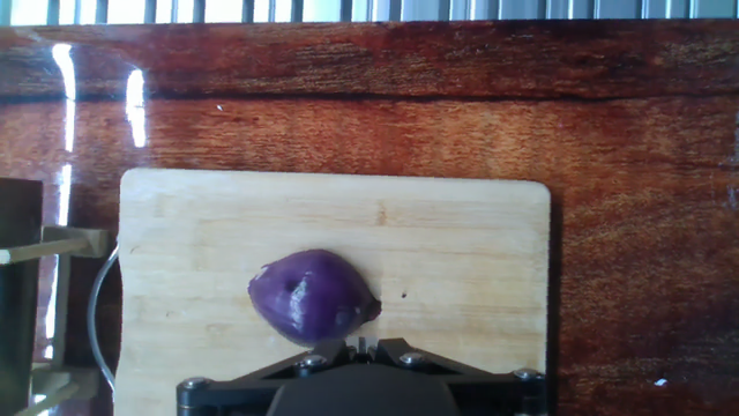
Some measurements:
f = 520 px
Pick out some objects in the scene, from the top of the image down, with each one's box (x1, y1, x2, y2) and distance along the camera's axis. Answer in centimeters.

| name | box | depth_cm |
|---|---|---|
| wooden cutting board | [115, 169, 550, 416] | 40.5 |
| purple onion | [248, 250, 381, 346] | 37.4 |

